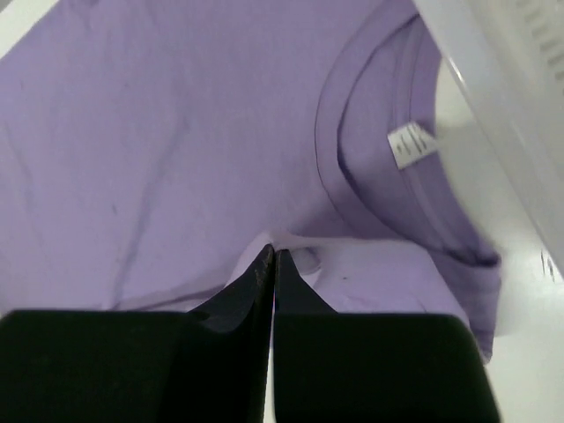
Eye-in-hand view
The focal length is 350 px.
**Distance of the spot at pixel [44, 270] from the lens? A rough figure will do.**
0.44m

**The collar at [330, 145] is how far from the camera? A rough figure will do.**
0.26m

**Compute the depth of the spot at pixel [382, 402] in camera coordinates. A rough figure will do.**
0.03m

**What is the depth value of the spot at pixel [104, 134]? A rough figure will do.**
0.34m

